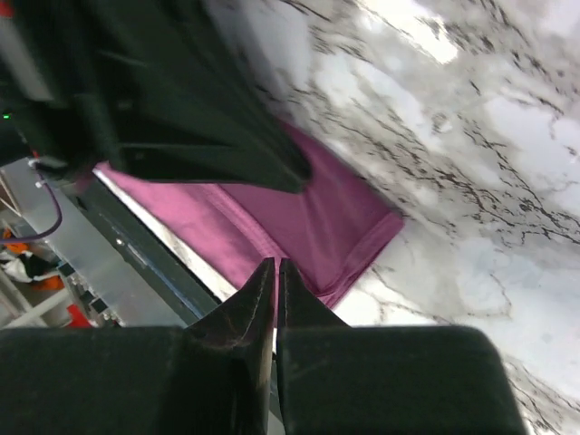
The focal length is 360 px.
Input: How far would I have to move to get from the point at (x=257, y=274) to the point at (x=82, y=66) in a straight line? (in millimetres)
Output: 85
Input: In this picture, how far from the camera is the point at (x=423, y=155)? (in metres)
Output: 0.134
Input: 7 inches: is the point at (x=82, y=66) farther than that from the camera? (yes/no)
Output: No
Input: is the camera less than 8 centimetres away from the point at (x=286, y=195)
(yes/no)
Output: No
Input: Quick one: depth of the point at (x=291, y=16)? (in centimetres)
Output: 13.6
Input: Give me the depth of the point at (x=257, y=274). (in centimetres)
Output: 12.5
